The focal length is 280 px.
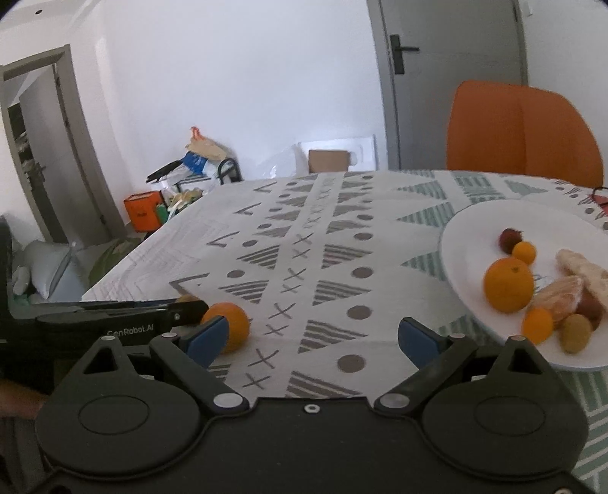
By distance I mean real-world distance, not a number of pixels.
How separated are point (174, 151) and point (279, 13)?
1.27 meters

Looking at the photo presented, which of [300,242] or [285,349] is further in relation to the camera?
[300,242]

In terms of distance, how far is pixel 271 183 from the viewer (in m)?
0.50

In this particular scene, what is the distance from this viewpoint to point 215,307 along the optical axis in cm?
20.3

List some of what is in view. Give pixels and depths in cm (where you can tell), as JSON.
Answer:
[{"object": "plate", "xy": [467, 236], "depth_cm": 22.6}, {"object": "held fruit", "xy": [186, 298]}]

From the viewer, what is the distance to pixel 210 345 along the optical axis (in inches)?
4.36

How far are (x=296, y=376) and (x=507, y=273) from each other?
0.16 m

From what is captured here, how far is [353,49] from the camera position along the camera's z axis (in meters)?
1.26

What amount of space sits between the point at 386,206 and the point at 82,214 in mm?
3007

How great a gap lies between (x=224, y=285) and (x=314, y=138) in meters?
1.54

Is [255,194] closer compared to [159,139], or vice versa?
[255,194]

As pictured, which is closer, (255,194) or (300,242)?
(300,242)

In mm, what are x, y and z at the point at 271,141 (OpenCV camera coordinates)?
(-259, -699, 1712)

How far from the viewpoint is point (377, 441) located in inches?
1.75

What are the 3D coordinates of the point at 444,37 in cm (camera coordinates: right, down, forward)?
(70.4, -113.7, 106.9)

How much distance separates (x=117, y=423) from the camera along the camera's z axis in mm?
40

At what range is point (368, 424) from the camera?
0.162ft

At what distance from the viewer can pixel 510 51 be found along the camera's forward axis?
0.97 meters
